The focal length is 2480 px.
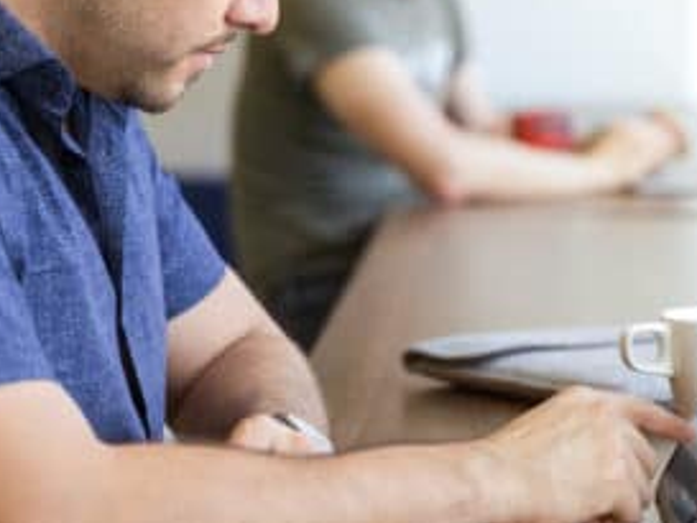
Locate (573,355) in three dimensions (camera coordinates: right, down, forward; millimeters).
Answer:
(190, 80, 2099)

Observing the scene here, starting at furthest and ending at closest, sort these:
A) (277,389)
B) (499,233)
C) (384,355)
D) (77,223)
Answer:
(499,233)
(384,355)
(277,389)
(77,223)

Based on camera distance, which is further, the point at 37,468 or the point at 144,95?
the point at 144,95

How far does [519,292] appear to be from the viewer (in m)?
2.75

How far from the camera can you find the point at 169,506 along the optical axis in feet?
4.65

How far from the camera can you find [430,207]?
3.61 m

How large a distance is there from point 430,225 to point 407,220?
82 millimetres

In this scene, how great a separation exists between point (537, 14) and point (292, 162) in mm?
1274

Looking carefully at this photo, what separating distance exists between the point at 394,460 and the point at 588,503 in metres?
0.14

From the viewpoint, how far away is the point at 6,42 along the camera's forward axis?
160cm

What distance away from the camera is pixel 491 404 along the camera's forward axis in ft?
6.80

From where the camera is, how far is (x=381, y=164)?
375 centimetres

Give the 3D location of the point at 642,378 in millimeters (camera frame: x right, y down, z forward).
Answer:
(237, 95, 2006)

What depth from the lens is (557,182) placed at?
367 centimetres

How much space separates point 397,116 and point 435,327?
1.12 m

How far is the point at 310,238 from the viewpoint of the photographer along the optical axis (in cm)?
373

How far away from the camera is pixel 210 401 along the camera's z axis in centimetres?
209

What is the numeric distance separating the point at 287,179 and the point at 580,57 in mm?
1298

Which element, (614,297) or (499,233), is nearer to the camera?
(614,297)

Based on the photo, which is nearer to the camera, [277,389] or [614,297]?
[277,389]

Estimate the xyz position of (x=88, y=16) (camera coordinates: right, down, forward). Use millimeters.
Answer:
(-174, -164, 1651)

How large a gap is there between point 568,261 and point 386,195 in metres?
0.78

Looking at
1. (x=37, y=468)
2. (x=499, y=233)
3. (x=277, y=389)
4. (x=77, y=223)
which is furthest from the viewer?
(x=499, y=233)
